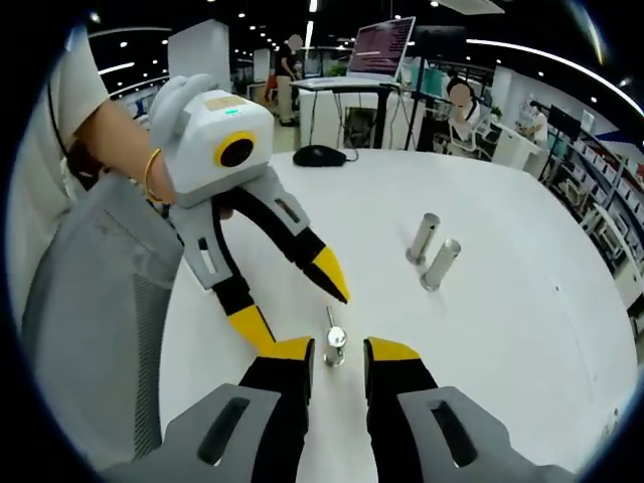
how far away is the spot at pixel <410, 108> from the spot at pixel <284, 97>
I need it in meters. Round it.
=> 2.3 meters
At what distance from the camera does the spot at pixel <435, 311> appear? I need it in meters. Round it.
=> 0.2 meters
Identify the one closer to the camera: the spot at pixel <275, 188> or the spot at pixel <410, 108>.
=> the spot at pixel <275, 188>
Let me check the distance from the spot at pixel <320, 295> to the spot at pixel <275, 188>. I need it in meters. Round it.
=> 0.1 meters
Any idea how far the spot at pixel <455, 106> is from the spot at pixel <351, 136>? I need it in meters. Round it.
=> 1.3 meters
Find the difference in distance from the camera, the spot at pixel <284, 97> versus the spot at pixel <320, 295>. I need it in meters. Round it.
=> 2.6 meters
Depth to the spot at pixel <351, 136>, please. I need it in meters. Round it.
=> 2.3 meters
